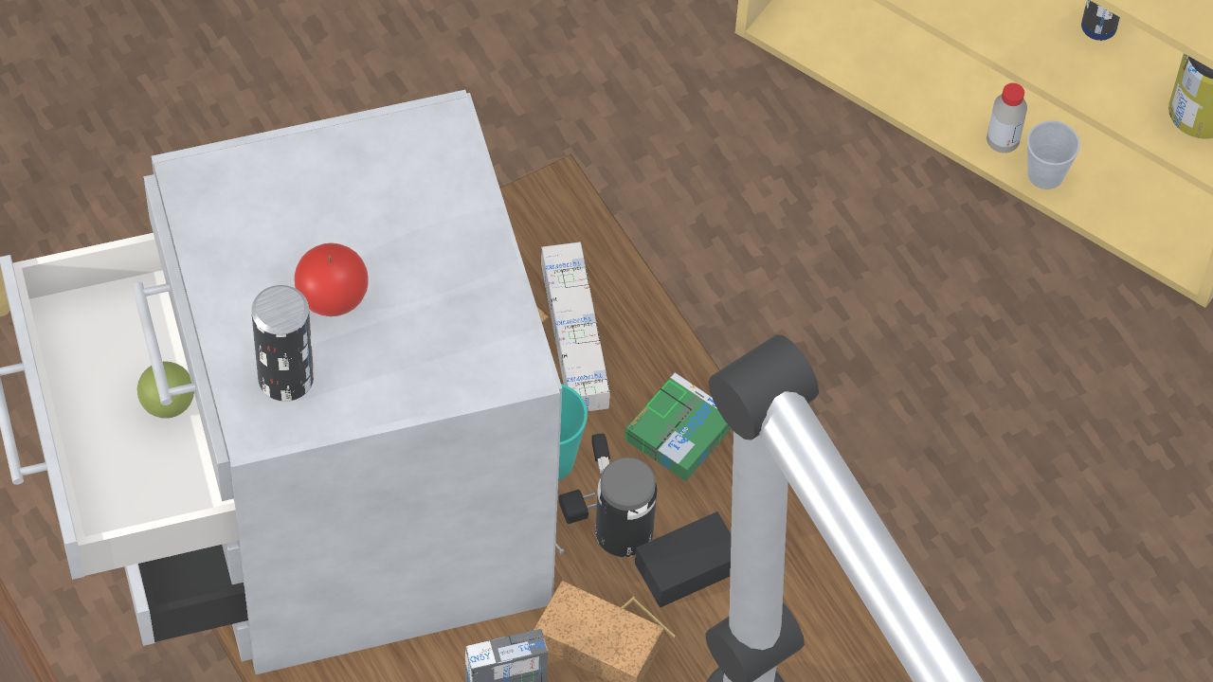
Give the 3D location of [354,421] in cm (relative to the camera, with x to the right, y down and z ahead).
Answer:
(-23.9, 7.6, 354.1)

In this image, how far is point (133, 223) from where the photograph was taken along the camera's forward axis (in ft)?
16.756

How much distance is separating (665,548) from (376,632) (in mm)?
319

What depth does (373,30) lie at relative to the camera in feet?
17.329

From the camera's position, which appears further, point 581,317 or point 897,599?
point 581,317

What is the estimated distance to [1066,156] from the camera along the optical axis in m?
5.154

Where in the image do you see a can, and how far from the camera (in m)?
(282,343), 3.450 m

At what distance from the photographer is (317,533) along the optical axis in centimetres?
367.3

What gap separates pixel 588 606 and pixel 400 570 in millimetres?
231

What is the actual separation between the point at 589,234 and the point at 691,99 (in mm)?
1078

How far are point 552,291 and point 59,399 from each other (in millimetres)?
622

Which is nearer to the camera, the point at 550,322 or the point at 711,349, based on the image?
the point at 550,322

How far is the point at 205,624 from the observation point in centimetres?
380.9

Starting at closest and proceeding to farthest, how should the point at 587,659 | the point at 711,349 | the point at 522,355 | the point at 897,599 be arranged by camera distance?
the point at 897,599 < the point at 522,355 < the point at 587,659 < the point at 711,349

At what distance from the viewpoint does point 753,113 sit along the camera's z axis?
17.162 ft

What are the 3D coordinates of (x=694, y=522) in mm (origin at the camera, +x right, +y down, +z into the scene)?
(93, 193, 3969)

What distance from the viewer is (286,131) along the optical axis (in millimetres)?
3704

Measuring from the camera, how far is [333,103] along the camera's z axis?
5217 mm
